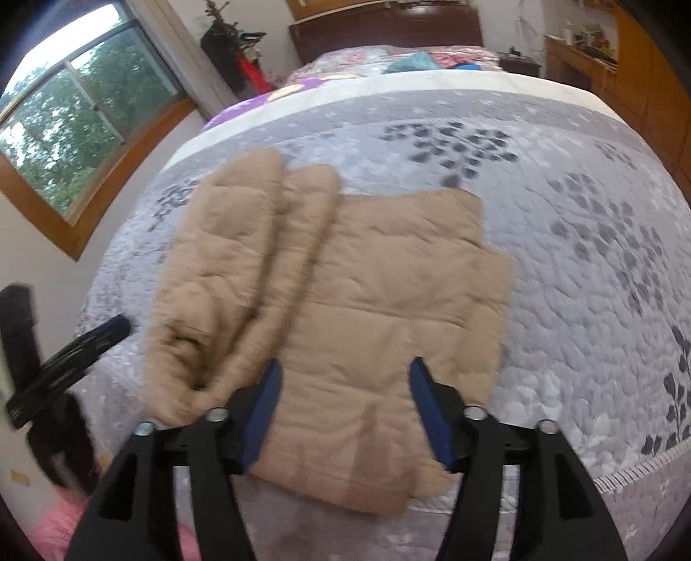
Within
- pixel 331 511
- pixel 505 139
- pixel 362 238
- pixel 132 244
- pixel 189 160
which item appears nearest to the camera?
pixel 331 511

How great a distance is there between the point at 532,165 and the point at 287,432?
1.321 feet

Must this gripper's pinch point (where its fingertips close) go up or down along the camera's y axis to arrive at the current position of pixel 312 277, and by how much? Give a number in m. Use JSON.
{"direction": "up", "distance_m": 0.051}

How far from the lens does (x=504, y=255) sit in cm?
18.8

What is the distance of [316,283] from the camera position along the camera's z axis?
0.758 feet

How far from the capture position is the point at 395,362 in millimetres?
181

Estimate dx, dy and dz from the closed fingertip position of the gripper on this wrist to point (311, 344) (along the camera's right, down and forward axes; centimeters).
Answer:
(-2.9, 0.4, 7.7)

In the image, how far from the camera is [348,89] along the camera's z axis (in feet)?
1.620

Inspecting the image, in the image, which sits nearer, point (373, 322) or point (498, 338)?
point (498, 338)

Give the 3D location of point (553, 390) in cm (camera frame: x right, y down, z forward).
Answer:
(16.6, 7.8, 15.2)

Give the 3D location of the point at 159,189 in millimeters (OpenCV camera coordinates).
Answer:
(-542, -302, 578)

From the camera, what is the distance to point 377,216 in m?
0.244

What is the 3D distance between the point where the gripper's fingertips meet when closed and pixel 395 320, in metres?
0.077

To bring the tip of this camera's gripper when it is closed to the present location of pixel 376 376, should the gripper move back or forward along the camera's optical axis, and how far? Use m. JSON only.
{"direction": "forward", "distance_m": 0.052}

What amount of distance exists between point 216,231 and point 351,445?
210 mm

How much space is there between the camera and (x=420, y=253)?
21.3cm

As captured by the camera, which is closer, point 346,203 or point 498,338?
point 498,338

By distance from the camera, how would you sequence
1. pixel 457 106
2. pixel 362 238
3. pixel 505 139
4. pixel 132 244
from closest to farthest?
pixel 362 238 → pixel 505 139 → pixel 457 106 → pixel 132 244

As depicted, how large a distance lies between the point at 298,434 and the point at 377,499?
0.076 metres

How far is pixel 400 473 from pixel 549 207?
29.8 cm

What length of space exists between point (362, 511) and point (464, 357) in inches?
5.16

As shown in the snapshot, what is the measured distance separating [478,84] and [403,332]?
1.860ft

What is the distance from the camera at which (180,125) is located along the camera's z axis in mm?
1362

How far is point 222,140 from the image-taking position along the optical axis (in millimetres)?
574

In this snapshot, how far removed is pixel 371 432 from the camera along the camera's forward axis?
0.545 feet

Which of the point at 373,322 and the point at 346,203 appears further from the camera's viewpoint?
the point at 346,203

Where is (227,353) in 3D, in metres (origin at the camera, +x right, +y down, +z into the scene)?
(-0.090, 0.046, 0.184)
